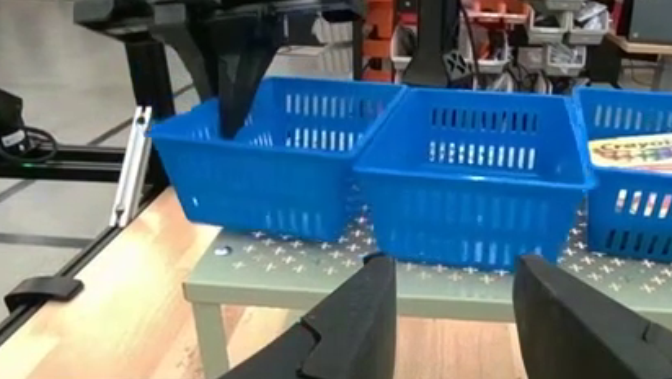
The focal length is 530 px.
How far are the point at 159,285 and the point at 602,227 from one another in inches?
16.37

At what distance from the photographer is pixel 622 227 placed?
0.847 ft

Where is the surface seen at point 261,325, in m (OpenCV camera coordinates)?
(-0.062, 0.118, 0.469)

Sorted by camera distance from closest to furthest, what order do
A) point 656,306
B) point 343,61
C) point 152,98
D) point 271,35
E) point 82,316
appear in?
point 656,306 → point 271,35 → point 82,316 → point 152,98 → point 343,61

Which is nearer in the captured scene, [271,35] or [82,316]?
[271,35]

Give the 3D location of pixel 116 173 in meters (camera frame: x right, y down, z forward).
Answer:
(-0.288, -0.021, 0.741)

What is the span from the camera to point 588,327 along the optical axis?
0.07m

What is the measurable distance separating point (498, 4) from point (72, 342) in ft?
6.78

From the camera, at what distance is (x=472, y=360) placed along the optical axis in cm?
41.5

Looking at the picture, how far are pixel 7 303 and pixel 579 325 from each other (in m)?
0.57

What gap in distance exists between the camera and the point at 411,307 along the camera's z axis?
0.838 feet

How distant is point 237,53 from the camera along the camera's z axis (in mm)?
333

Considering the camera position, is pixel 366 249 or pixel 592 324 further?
pixel 366 249

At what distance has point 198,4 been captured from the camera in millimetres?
322

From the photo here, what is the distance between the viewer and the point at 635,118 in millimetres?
353

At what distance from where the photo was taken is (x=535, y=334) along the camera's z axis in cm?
8.7

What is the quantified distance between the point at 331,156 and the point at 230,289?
8.3 cm

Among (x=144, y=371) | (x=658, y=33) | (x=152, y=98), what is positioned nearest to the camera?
(x=144, y=371)

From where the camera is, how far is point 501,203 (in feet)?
0.79

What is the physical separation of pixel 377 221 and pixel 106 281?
1.226ft

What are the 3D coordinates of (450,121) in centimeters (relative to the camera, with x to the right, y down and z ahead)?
(8.8, -5.1, 38.9)
